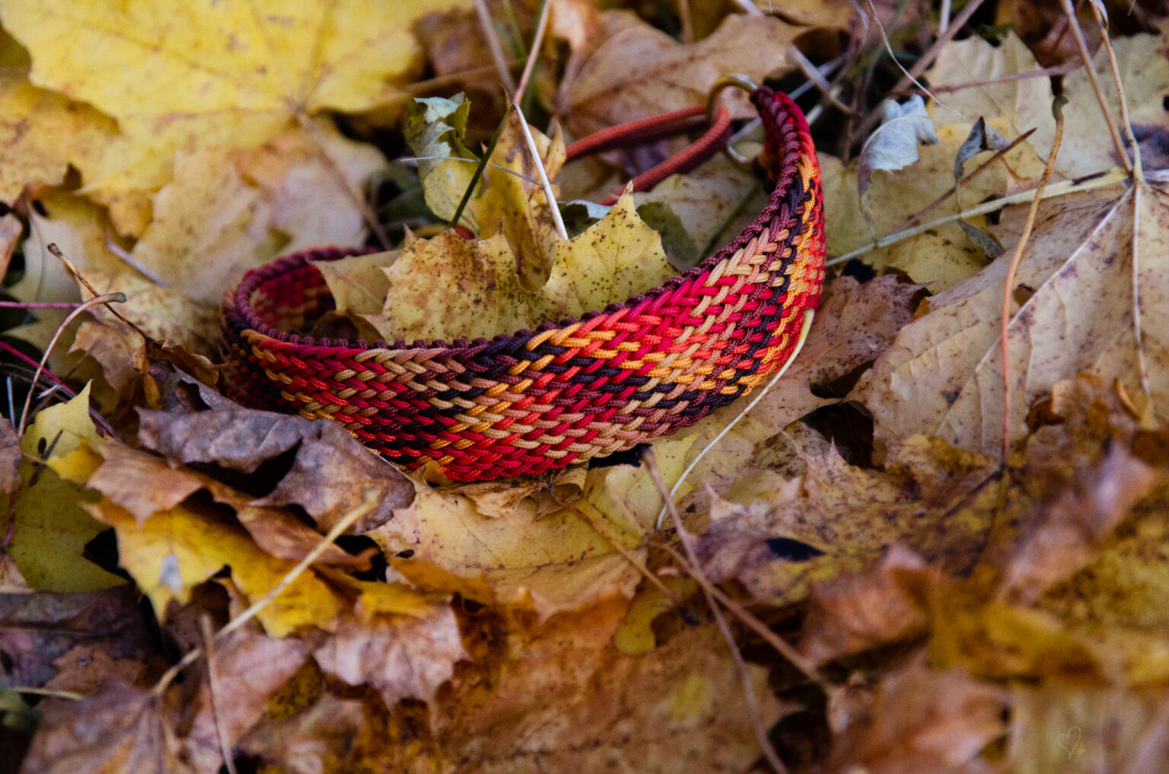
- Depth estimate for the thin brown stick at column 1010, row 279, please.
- about 25.1 cm
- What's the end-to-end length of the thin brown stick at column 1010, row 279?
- about 9.0 cm
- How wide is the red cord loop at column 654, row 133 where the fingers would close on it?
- about 2.0 cm
